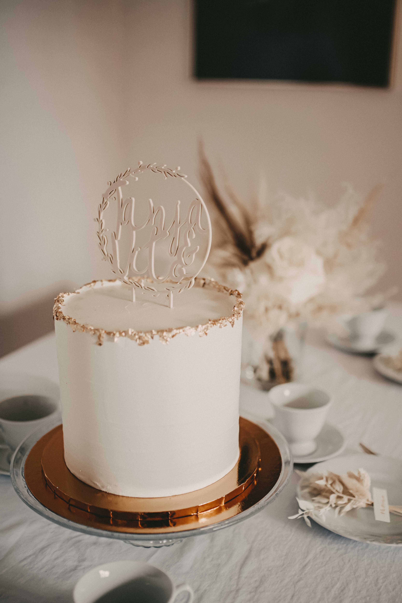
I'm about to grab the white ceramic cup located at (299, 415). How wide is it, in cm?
9.4 cm.

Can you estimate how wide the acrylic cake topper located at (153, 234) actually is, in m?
0.122 m.

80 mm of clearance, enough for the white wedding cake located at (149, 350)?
Nope.

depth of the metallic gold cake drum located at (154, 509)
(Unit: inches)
26.7 in.

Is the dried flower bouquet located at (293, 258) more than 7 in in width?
Yep.

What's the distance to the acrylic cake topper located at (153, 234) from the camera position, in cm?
73.4 cm.

